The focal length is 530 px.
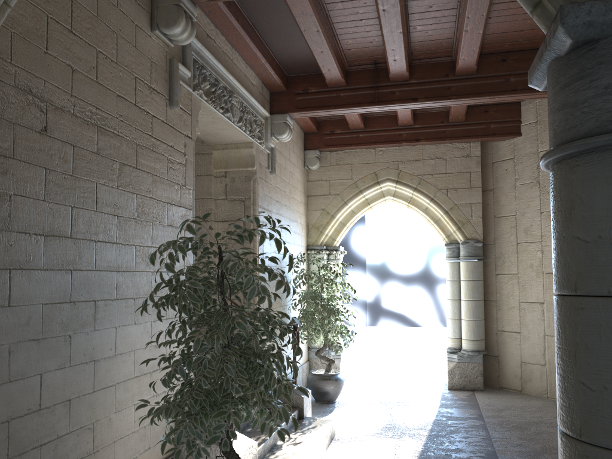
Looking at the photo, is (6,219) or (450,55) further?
(450,55)

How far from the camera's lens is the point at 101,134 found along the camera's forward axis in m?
2.49

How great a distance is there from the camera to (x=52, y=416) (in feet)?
7.00

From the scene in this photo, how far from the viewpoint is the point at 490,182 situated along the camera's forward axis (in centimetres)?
643

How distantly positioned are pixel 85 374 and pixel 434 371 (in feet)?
19.6

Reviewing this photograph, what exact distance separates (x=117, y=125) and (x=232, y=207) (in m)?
2.20

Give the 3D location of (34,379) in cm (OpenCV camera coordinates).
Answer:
(-104, 48, 204)

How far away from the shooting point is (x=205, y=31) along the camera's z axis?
12.2ft

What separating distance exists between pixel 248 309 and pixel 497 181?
4582 mm

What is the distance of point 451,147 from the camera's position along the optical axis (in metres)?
6.38

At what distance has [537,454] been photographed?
12.9 feet

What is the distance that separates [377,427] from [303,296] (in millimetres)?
1708

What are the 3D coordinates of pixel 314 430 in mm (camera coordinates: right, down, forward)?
(64, 1403, 4226)

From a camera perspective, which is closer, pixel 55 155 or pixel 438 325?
pixel 55 155

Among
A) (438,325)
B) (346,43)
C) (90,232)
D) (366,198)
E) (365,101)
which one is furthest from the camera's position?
(438,325)

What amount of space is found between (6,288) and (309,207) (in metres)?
5.01

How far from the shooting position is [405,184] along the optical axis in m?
6.48

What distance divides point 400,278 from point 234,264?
6352 mm

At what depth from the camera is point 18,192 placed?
198cm

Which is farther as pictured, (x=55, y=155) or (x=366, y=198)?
(x=366, y=198)

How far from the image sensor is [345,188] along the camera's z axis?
6.65 m

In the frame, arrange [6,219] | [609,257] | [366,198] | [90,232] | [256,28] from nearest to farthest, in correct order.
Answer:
[609,257]
[6,219]
[90,232]
[256,28]
[366,198]

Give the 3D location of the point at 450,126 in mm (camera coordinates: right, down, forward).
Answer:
(1705, -1509, 6254)
